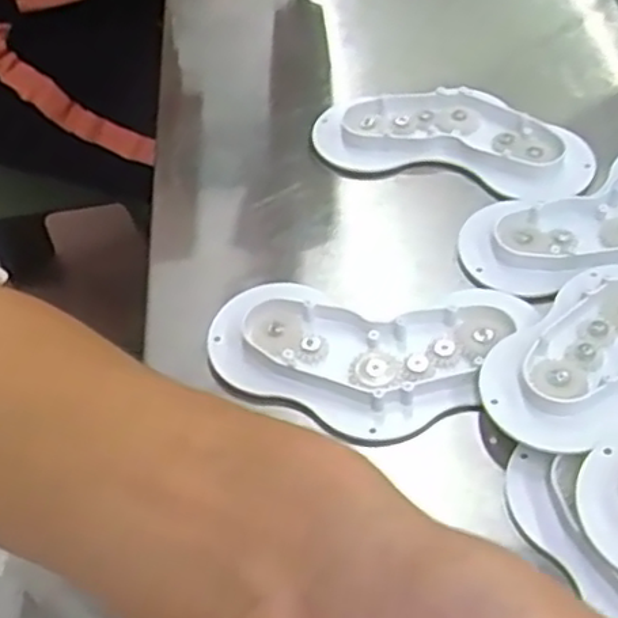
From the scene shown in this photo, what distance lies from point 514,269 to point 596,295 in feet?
0.15

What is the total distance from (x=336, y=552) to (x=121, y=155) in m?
0.68

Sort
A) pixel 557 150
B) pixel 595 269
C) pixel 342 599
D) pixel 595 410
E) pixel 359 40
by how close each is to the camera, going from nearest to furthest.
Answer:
1. pixel 342 599
2. pixel 595 410
3. pixel 595 269
4. pixel 557 150
5. pixel 359 40

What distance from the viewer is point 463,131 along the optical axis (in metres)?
0.45

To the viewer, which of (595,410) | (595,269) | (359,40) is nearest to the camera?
(595,410)

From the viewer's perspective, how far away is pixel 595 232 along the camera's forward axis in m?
0.40

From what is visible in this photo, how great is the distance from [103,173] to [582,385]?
61.5cm

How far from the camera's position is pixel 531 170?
42.5 centimetres

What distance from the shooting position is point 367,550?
142mm

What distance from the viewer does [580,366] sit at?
13.01 inches

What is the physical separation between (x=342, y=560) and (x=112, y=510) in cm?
7.7

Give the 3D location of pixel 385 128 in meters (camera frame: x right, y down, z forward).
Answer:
(0.041, -0.097, 0.445)

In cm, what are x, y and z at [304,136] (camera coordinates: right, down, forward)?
(-0.2, -9.7, 46.8)

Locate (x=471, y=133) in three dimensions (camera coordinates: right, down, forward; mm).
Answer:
(90, -96, 450)

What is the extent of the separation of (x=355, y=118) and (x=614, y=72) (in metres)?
0.33

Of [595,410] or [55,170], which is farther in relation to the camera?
[55,170]

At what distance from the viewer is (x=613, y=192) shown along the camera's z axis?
0.40m

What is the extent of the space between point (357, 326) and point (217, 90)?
22.2 centimetres

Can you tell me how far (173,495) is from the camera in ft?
0.62

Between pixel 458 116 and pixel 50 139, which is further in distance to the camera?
pixel 50 139

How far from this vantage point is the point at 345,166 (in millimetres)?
443

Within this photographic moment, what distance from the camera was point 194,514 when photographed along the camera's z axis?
0.595 ft
